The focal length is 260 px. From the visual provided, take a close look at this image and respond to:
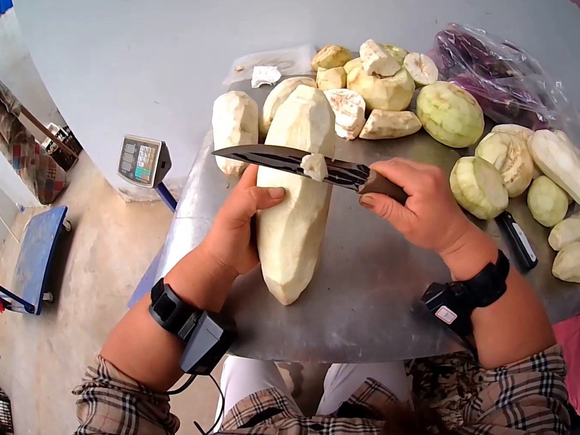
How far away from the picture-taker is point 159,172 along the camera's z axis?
0.707 meters

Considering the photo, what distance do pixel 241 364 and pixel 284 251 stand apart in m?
0.457

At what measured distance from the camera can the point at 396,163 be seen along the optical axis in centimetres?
22.6

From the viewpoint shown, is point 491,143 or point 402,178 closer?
point 402,178

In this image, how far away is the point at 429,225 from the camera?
0.209m

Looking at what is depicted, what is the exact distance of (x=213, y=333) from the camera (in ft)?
0.664

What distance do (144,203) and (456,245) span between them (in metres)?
1.664

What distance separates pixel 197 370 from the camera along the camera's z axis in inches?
8.09

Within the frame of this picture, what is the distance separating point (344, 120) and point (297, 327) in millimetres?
330

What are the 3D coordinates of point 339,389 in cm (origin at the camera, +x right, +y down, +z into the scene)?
(10.3, 37.2, 46.8)

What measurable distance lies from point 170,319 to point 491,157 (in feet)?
1.643

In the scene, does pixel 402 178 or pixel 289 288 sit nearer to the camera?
pixel 402 178

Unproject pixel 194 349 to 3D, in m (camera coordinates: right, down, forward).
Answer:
(-0.087, 0.118, 0.204)

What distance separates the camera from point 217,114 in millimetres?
404

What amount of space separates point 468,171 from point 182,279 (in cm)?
38.0

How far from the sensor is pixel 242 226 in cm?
22.4

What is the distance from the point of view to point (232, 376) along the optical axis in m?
0.516

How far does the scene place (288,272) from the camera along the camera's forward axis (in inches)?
9.60

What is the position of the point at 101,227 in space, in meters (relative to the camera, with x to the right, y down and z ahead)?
(-1.239, 0.061, 1.387)

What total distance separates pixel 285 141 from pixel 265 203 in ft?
0.198

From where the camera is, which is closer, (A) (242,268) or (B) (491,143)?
(A) (242,268)
